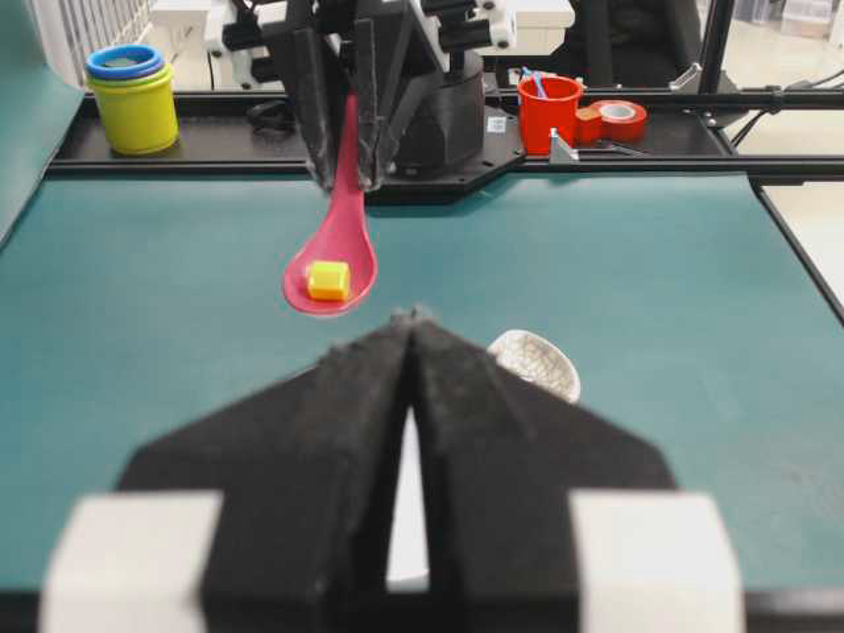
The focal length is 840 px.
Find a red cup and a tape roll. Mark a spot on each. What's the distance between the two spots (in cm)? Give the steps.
Red cup: at (550, 111), depth ≈ 81.2 cm
Tape roll: at (616, 119), depth ≈ 86.4 cm
Gap in the image plane ≈ 7.7 cm
Depth gap = 86.4 - 81.2 = 5.2 cm
Distance = √(gap in the image plane² + depth gap²) = √(7.7² + 5.2²) = 9.3 cm
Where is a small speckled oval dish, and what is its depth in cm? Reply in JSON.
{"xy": [537, 360], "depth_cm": 53.2}
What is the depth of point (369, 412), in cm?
7.7
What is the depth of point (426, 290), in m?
0.646
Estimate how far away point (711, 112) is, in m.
0.941
